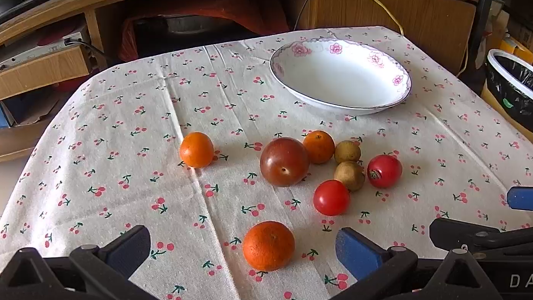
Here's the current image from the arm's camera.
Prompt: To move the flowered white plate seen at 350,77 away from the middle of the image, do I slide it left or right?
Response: right

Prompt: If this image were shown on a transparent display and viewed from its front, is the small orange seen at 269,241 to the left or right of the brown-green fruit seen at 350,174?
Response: left

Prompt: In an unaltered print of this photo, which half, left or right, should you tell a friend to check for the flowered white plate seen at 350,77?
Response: right

